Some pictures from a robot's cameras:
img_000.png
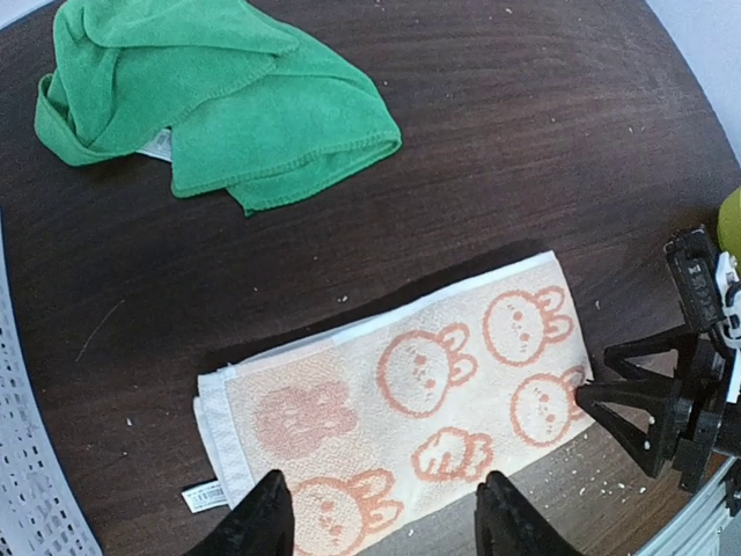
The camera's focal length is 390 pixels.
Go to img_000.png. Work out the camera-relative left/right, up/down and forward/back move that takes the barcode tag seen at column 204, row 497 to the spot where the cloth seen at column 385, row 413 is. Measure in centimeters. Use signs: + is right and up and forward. (11.1, 5.9, 0.8)
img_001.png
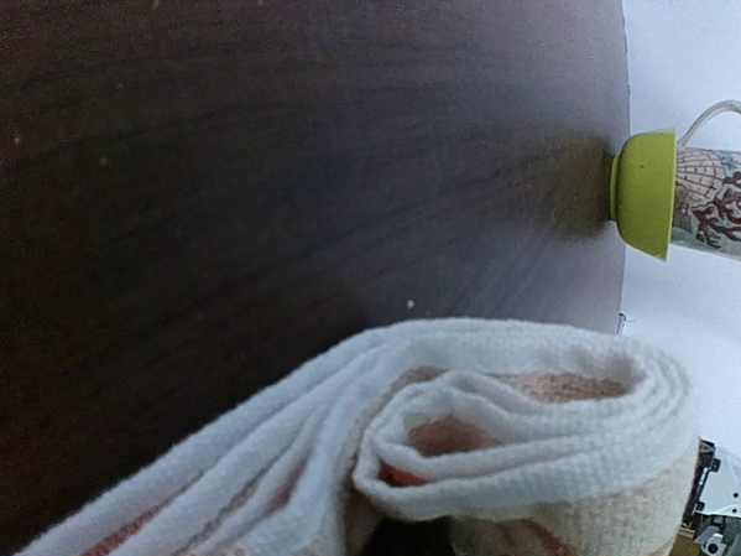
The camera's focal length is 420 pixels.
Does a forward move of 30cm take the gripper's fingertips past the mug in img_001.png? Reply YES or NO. YES
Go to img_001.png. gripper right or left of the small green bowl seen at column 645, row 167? left
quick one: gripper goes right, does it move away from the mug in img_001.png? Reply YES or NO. NO
